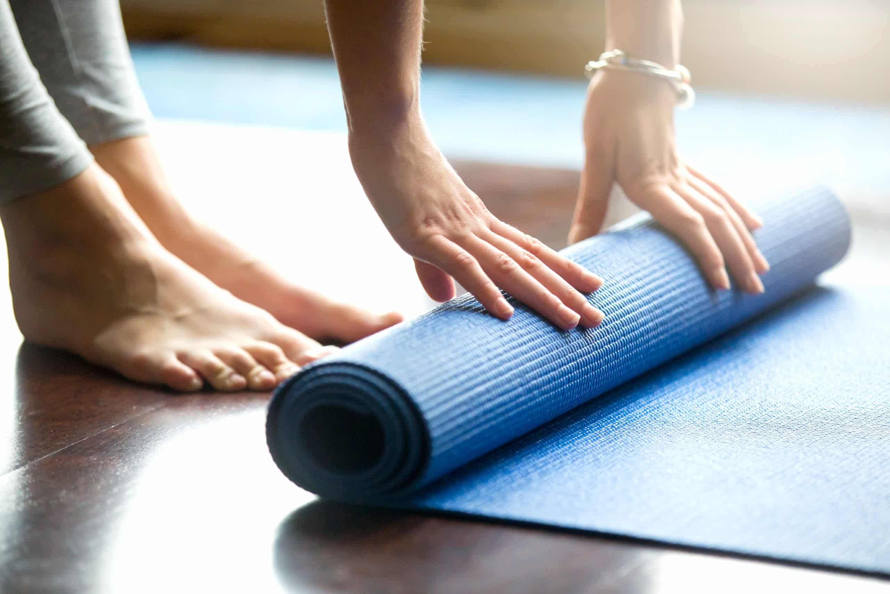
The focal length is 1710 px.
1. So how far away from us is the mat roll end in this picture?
approx. 0.91 metres
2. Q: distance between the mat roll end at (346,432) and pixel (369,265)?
approx. 0.39 metres
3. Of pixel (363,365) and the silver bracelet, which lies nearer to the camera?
pixel (363,365)
